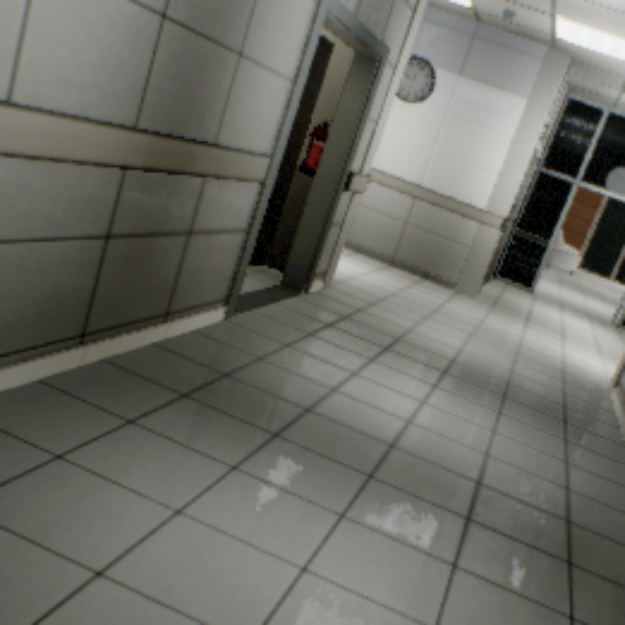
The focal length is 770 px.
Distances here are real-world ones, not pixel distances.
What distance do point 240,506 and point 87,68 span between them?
1.76 metres

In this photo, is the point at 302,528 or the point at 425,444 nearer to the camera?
the point at 302,528

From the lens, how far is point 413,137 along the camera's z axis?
1036 cm

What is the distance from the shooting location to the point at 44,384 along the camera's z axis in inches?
136

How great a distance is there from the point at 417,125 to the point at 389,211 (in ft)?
3.88

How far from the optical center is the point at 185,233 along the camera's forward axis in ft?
14.3

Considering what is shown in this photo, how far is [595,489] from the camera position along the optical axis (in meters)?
4.42

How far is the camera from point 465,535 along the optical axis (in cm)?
329

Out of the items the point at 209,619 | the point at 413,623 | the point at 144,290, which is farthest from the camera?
the point at 144,290

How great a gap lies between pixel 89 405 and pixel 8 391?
0.32 metres

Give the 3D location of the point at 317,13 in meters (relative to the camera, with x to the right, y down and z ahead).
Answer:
(0.06, -1.80, 4.87)

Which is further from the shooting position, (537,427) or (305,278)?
(305,278)

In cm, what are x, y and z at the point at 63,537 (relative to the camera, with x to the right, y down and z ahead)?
(-76, 71, 242)

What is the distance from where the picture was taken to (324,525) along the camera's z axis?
9.80 ft

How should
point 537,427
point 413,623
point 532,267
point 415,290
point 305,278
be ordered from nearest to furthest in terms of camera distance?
1. point 413,623
2. point 537,427
3. point 305,278
4. point 415,290
5. point 532,267

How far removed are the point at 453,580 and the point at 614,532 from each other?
144 cm

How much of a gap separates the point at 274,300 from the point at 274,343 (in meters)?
1.12

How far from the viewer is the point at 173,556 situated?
97.9 inches

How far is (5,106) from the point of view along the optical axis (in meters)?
2.68

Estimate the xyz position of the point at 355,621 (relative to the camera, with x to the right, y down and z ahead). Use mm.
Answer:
(149, 1021, 2431)

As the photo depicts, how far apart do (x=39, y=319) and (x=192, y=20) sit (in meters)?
1.50

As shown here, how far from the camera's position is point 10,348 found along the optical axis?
10.7 ft

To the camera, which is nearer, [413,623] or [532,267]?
[413,623]
